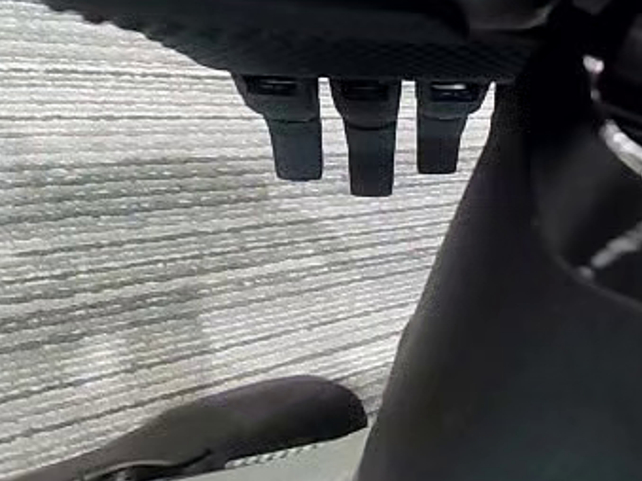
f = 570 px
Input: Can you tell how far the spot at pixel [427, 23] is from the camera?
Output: About 2.3 inches
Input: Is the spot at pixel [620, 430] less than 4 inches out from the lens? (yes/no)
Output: Yes
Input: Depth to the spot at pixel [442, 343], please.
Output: About 2.8 inches
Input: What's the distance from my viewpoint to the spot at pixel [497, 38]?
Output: About 2.4 inches
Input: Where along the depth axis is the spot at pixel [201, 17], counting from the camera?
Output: About 2.4 inches
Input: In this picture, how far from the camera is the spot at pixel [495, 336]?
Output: About 2.5 inches
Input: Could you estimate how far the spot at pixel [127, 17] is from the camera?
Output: About 2.5 inches
